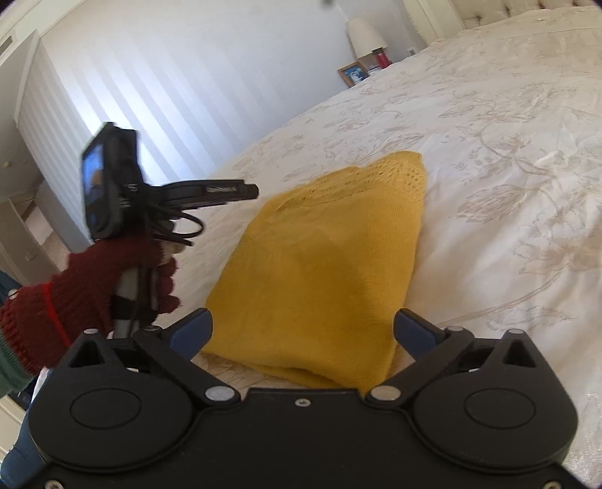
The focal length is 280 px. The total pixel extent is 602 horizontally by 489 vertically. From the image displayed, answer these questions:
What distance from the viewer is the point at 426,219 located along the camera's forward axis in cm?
20.4

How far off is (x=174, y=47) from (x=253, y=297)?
142.4cm

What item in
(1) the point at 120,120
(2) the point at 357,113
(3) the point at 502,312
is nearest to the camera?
(3) the point at 502,312

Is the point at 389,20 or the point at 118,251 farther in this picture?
the point at 389,20

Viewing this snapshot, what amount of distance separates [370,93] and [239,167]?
1.296ft

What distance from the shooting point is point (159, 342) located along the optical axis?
76 millimetres

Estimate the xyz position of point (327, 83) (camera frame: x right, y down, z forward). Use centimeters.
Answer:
(12.8, -90.5, 135.9)

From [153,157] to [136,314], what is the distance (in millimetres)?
1247

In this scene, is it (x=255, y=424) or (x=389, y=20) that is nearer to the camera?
(x=255, y=424)

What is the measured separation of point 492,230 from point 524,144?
5.13 inches

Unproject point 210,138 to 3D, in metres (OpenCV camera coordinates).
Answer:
(-0.458, -0.532, 1.243)

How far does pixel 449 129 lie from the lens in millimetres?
288

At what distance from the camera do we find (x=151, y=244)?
0.636 ft

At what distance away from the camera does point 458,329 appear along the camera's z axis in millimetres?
82

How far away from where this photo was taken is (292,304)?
0.190m

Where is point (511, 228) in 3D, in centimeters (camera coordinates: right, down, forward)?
(13.3, -1.2, 14.4)

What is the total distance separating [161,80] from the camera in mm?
1050

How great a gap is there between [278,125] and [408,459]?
1474mm

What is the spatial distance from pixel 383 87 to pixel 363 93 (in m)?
0.059

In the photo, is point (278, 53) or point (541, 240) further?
point (278, 53)

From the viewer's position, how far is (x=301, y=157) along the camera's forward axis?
1.632 ft

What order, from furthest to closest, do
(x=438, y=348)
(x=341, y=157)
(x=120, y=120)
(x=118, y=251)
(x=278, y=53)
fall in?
(x=278, y=53) > (x=120, y=120) > (x=341, y=157) > (x=118, y=251) > (x=438, y=348)

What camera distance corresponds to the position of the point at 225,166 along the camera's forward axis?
724 millimetres
